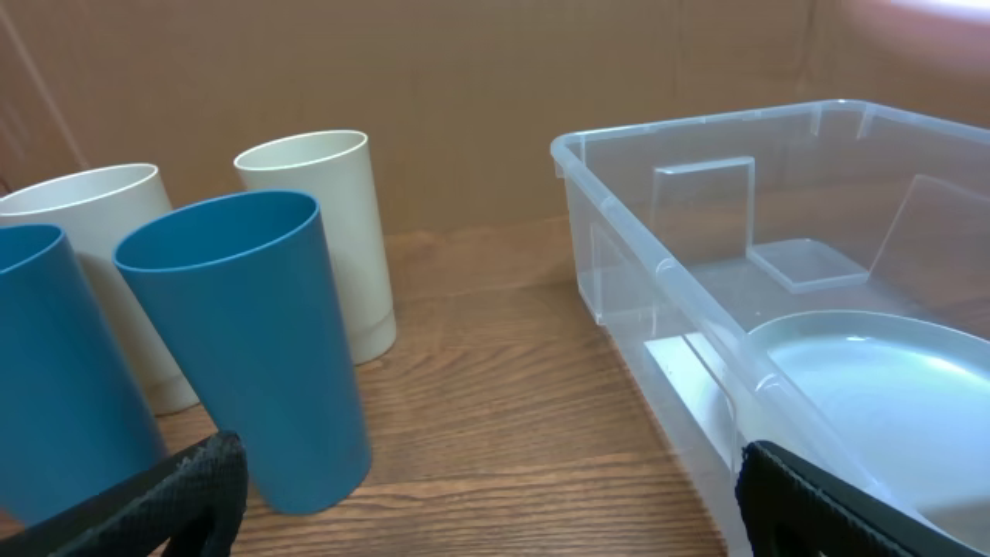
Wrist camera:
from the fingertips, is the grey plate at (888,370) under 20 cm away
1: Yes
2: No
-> 2: No
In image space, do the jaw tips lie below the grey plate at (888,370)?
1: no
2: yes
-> 2: yes
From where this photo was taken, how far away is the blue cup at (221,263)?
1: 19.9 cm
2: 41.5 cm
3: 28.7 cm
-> 1: 19.9 cm
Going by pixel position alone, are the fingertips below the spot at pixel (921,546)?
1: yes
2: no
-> 2: no
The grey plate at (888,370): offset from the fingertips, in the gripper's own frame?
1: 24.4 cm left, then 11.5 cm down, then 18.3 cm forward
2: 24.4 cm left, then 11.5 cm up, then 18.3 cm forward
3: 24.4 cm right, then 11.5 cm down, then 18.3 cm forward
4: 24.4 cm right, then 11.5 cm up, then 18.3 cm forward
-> 3: 24.4 cm right, then 11.5 cm down, then 18.3 cm forward
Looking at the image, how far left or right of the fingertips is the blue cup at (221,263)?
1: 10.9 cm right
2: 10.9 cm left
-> 2: 10.9 cm left
